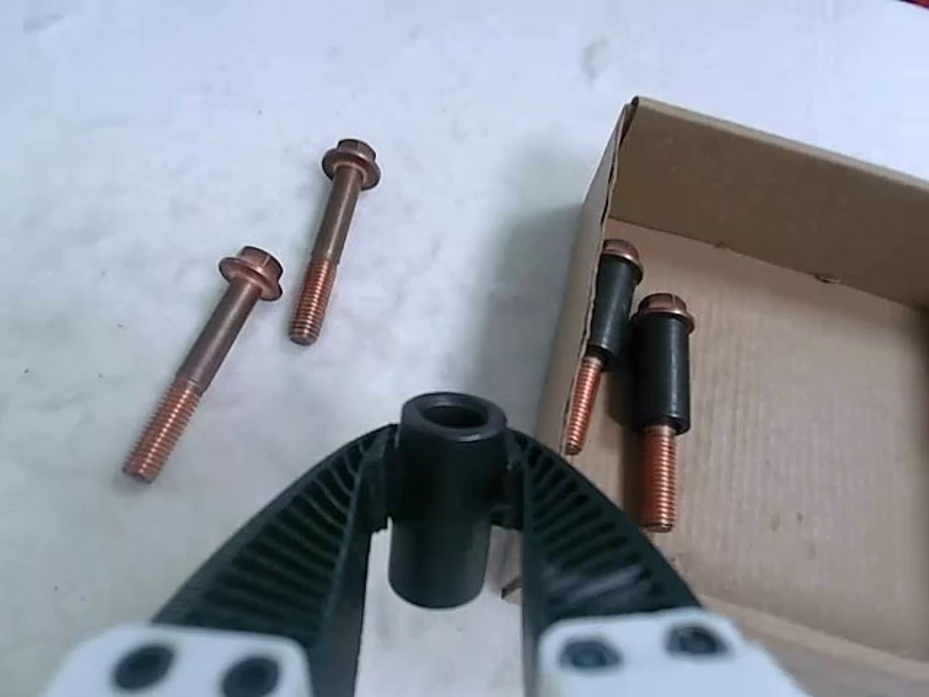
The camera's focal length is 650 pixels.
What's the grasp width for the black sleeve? The black sleeve is approximately 0.021m in width.
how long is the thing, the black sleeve End to end, the black sleeve spans about 0.042m.
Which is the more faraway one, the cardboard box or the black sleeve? Comparing the cardboard box with the black sleeve, the object at greater depth is the cardboard box.
